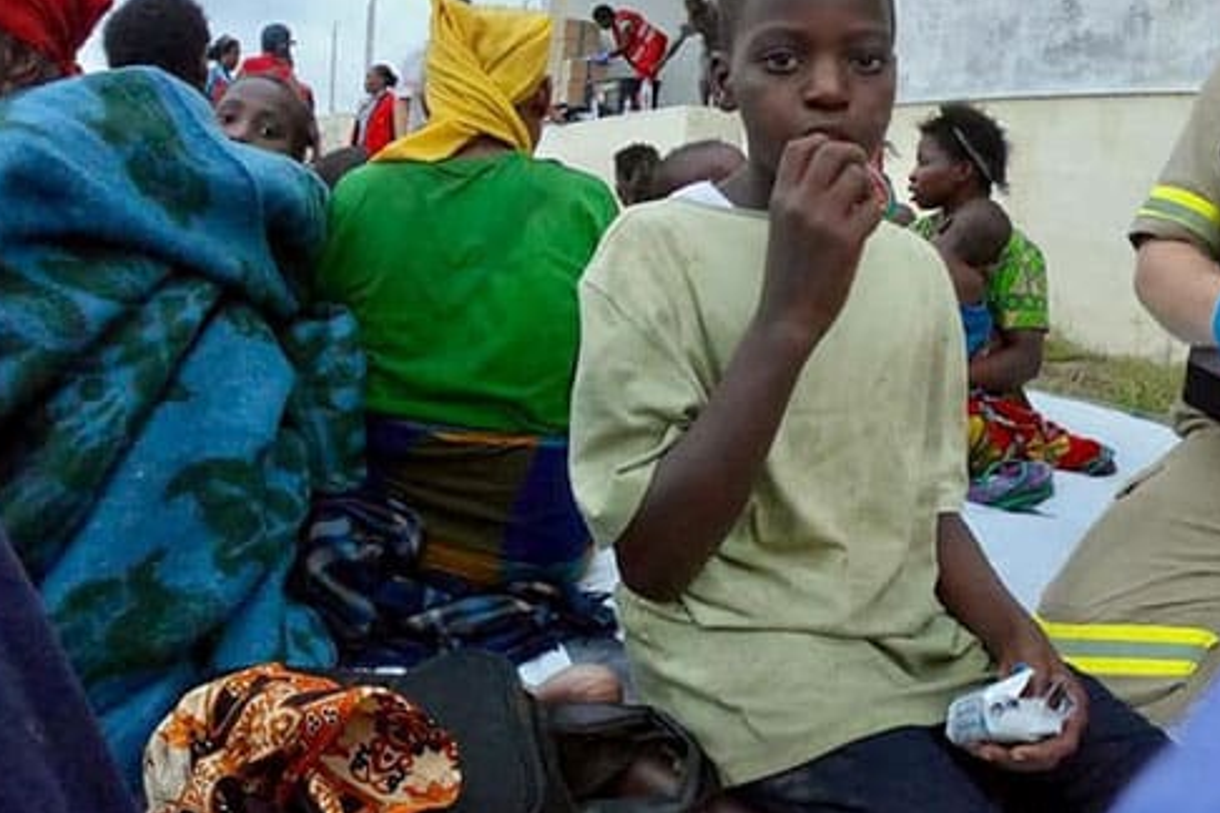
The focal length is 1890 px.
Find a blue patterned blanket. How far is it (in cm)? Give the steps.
Location: (141, 375)
Opposite edges: (71, 84), (212, 676)
Size in pixels = sqrt((212 - 71)**2 + (676 - 84)**2) = 609 px
Real size ~ 64.6 cm
Distance from the camera = focal length * real size / size in pixels = 1890 * 64.6 / 609 = 200.5 cm
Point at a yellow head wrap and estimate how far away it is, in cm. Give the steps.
Location: (475, 79)
Opposite edges: (433, 161), (513, 8)
Size in pixels = sqrt((513 - 433)**2 + (161 - 8)**2) = 173 px
Real size ~ 24.5 cm
Distance from the camera = focal length * real size / size in pixels = 1890 * 24.5 / 173 = 267.7 cm
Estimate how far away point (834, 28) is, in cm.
191.5
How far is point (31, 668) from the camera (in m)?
1.071
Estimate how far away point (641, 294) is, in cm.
186.3
